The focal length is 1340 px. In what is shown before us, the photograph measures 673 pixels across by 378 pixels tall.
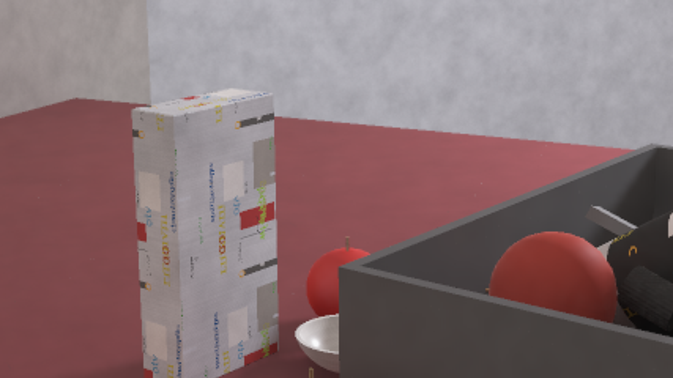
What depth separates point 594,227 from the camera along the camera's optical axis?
943 millimetres

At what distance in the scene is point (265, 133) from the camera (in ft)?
2.908

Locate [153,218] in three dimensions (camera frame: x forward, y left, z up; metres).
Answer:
(0.847, 0.117, -0.019)

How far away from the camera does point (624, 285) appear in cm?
75.1

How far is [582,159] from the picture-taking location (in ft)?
4.888

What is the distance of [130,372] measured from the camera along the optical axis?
0.896 m

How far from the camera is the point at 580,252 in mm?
734

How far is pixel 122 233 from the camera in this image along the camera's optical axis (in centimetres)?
122.0

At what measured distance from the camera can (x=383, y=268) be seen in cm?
74.6

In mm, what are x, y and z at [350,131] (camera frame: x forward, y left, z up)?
(1651, -17, 71)

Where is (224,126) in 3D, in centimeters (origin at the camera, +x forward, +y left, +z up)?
(85.4, 7.2, 4.0)

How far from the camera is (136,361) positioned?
0.915 meters
